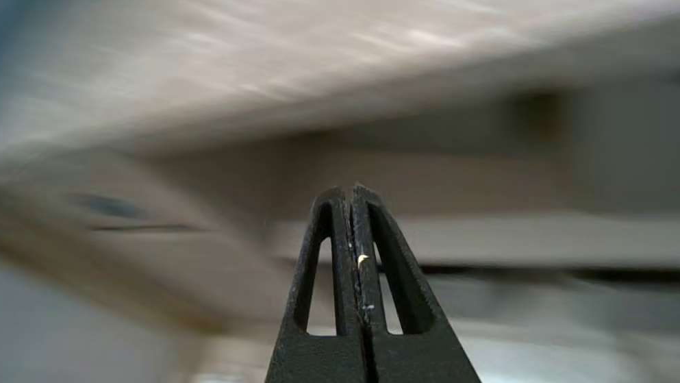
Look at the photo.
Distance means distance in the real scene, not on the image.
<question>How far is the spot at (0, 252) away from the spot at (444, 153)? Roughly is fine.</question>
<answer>About 81 cm.</answer>
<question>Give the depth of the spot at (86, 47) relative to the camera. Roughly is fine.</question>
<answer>About 73 cm.</answer>
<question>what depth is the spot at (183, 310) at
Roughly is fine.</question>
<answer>About 110 cm.</answer>
